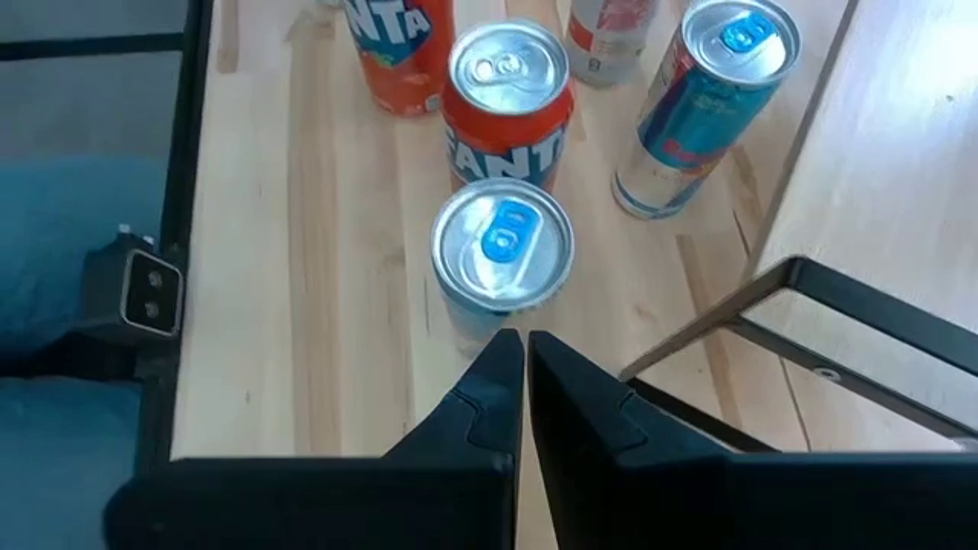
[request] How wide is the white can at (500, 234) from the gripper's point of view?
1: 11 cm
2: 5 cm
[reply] 2
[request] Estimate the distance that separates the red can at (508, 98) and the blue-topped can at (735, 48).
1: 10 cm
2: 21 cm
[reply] 1
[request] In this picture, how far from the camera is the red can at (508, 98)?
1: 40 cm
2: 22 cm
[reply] 2
